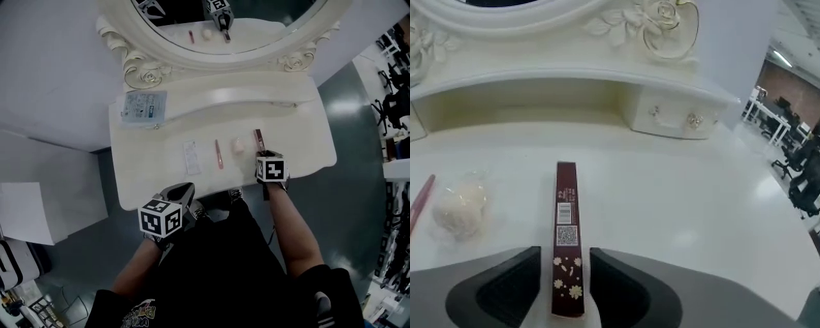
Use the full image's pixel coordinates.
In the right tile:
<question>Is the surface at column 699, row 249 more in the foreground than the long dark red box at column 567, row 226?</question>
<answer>No</answer>
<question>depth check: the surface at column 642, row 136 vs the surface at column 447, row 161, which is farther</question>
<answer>surface at column 642, row 136</answer>
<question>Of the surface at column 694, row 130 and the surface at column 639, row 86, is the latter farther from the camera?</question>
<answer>No</answer>
